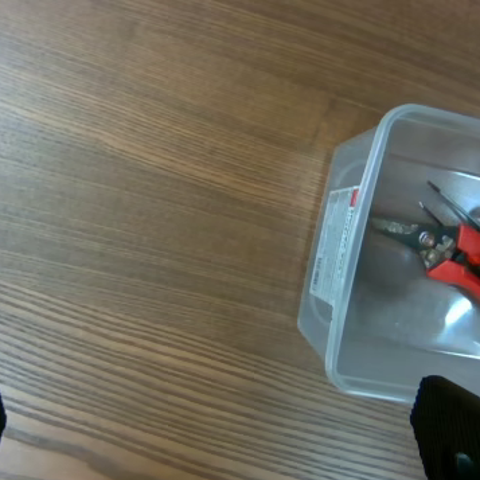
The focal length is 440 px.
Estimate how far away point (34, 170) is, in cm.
33.3
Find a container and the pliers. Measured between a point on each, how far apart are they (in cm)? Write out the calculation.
Container: pixel (394, 328), depth ≈ 38.0 cm
Pliers: pixel (467, 260), depth ≈ 35.9 cm
Gap across the image ≈ 8.0 cm
Depth gap = 38.0 − 35.9 = 2.1 cm
Total distance = √(gap across the image² + depth gap²) = √(8.0² + 2.1²) = 8.3 cm
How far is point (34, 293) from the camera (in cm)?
34.1
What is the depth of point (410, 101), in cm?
36.4
